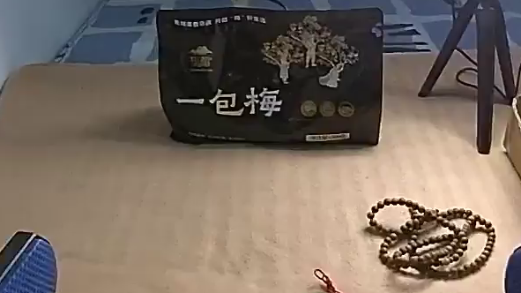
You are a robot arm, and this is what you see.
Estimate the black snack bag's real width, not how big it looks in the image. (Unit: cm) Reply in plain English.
I'd say 14.1 cm.

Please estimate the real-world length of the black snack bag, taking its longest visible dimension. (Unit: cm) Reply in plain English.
close to 23.5 cm

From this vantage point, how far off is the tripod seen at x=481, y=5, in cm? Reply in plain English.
Approximately 55.6 cm.

